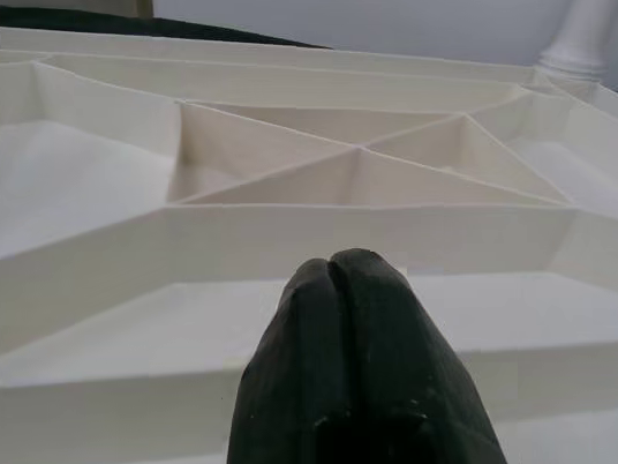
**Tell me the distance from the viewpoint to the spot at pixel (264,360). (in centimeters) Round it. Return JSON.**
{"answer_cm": 7}

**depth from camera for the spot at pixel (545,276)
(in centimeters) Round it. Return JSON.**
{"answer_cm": 17}

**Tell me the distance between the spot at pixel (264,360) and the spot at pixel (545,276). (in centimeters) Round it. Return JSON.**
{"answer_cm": 14}

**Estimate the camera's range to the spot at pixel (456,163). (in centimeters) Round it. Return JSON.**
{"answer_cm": 22}

